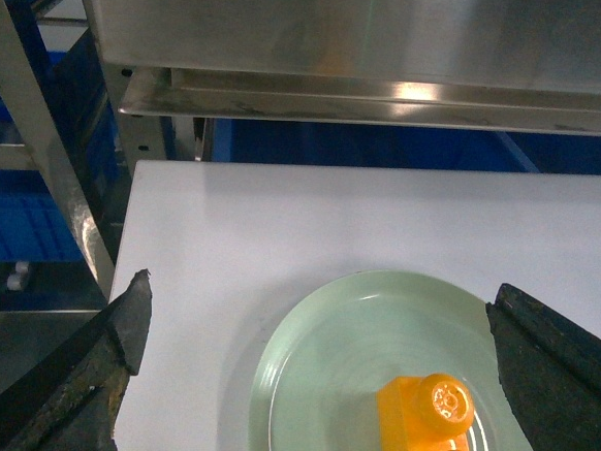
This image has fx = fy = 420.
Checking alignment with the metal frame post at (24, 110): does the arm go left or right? left
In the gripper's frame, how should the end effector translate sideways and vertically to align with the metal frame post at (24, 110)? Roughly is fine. left by 25 cm, down by 5 cm
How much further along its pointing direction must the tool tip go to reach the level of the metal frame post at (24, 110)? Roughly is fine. 31 cm
